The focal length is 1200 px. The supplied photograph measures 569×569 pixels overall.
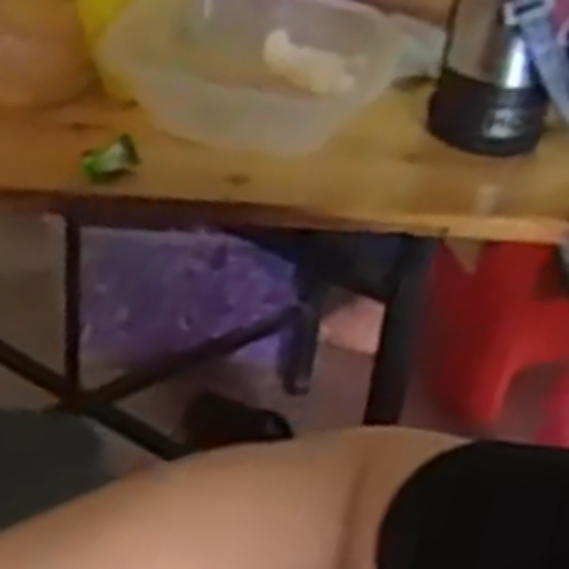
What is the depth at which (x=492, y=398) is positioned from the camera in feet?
5.573

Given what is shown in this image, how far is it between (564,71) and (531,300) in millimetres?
737

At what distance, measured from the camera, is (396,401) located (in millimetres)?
1637

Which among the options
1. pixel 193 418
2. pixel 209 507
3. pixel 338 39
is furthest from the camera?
pixel 193 418

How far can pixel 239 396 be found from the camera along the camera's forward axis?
1.900m

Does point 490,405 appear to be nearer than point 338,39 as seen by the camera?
No

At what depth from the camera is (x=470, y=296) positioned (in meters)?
1.573

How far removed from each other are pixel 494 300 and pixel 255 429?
459mm

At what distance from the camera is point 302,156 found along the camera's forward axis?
0.910 metres

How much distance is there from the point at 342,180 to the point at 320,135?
1.63 inches

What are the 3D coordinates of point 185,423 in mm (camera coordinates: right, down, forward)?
(-156, 220, 1888)

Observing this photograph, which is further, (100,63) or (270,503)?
(100,63)

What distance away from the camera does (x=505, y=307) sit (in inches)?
63.90

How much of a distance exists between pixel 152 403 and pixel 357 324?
15.24 inches

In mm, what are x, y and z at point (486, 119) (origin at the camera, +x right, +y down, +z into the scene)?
(157, -128, 950)

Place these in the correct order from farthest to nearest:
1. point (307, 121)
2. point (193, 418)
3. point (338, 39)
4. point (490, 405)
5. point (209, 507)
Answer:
1. point (193, 418)
2. point (490, 405)
3. point (338, 39)
4. point (307, 121)
5. point (209, 507)

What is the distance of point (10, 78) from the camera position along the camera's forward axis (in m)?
0.927

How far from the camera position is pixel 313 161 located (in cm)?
91.6

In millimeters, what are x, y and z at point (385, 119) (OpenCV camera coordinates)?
(77, -126, 932)

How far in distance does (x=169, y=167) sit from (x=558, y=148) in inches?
13.24

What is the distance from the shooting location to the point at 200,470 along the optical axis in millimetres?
427

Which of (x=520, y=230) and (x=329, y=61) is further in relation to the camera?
(x=329, y=61)

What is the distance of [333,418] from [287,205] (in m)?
1.123
